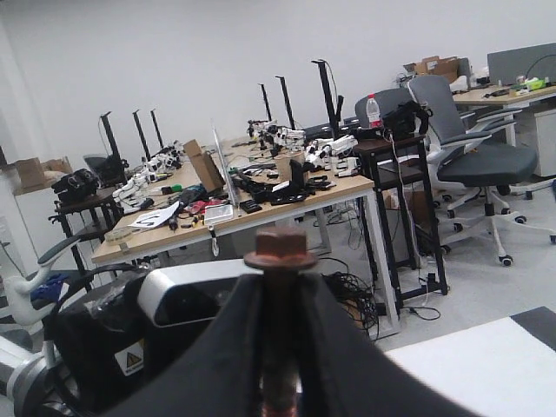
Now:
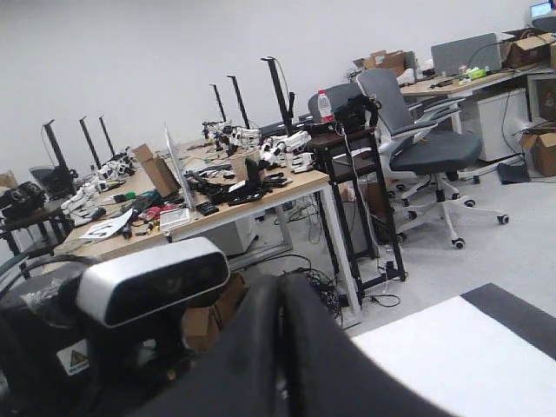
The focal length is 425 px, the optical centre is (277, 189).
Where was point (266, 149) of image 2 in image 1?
[311, 151]
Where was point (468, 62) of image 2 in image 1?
[527, 72]
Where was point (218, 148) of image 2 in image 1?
[262, 147]
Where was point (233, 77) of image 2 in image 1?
[281, 78]
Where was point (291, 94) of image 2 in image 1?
[340, 97]
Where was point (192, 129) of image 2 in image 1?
[237, 127]
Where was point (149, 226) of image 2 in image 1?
[194, 219]
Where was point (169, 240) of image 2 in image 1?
[213, 234]
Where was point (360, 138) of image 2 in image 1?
[408, 145]
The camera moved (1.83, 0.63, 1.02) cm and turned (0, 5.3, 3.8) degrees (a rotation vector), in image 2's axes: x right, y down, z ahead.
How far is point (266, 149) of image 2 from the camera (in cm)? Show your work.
Match in image 1: (311, 151)
Lens distortion: small
Without the rotation = (311, 151) rotated by (0, -5.3, -3.8) degrees = (269, 150)
Parallax in x = 269 - 266 = 3 px, too small to triangulate
Depth by eye ≈ 210.5 cm
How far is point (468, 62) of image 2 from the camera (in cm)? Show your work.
Match in image 1: (527, 72)
Lens distortion: small
Without the rotation = (527, 72) rotated by (0, -5.3, -3.8) degrees = (469, 63)
Parallax in x = 469 - 468 = 1 px, too small to triangulate
Depth by eye ≈ 348.1 cm
